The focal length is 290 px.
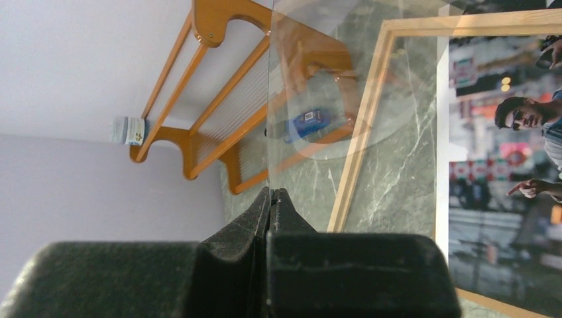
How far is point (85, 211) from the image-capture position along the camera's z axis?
0.761 m

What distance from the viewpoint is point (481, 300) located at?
1.149 ft

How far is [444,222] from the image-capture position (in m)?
0.392

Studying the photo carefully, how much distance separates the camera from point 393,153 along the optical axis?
470 millimetres

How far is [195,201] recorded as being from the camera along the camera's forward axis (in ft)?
3.108

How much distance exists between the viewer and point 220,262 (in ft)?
0.135

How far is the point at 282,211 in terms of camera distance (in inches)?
4.11

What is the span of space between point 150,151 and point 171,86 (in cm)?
46.3

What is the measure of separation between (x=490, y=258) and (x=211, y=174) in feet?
2.788

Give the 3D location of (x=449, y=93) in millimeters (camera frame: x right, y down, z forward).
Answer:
(229, -91, 402)

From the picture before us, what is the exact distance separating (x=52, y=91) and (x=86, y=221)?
33.9 cm

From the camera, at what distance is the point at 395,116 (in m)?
0.456

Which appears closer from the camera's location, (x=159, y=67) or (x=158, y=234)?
(x=159, y=67)

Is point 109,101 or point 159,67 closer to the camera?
point 159,67

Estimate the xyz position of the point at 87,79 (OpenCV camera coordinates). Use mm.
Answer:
(-437, -171, 625)

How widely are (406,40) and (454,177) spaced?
205 millimetres
